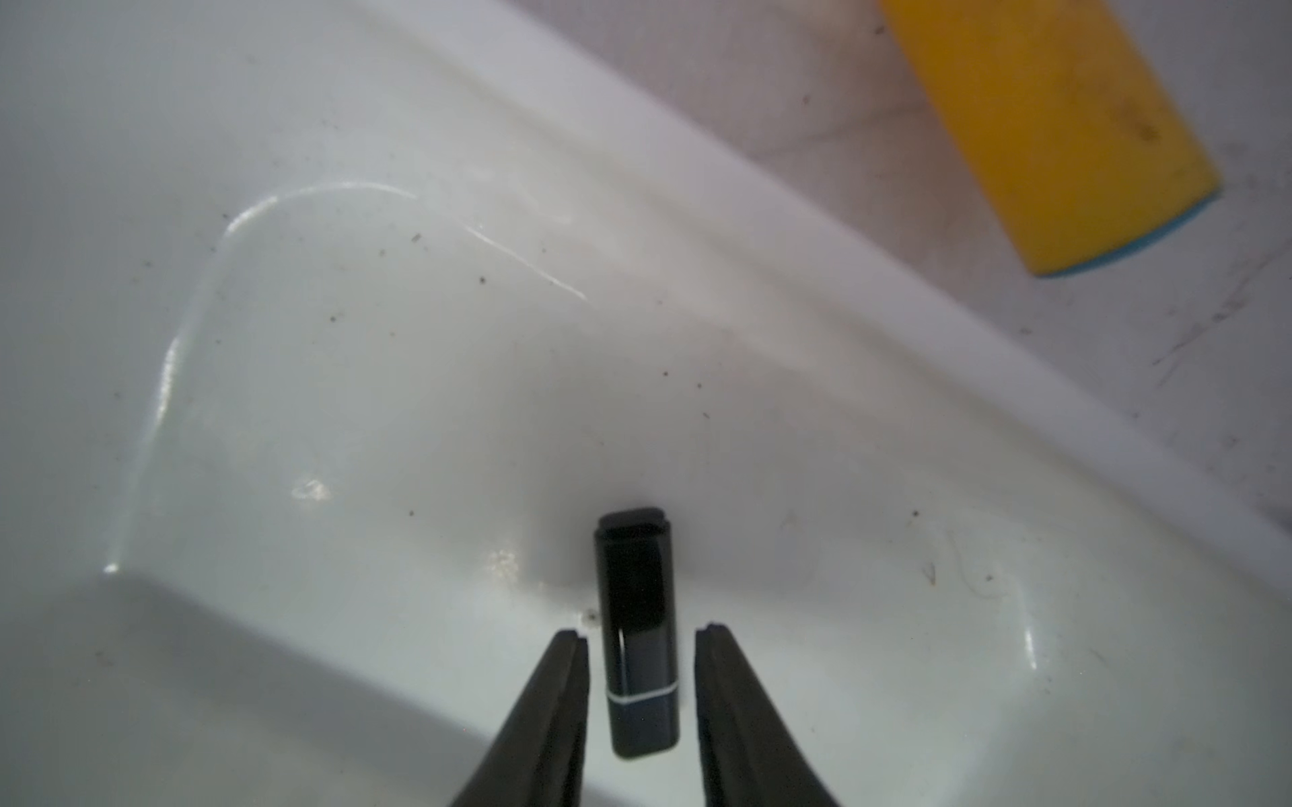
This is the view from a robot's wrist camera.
Input: The black drive: how long?
[A] 3.4 in [B] 2.2 in
Output: B
Input: The black drive and the yellow block: which one is nearer to the camera?
[A] the black drive [B] the yellow block
Output: B
Input: Do you know how wide the black drive is (inches)?
Output: 0.7 in
Input: distance between the black drive seen at (633, 580) and the yellow block seen at (1041, 127)?
[A] 1.9 in [B] 4.2 in
Output: B
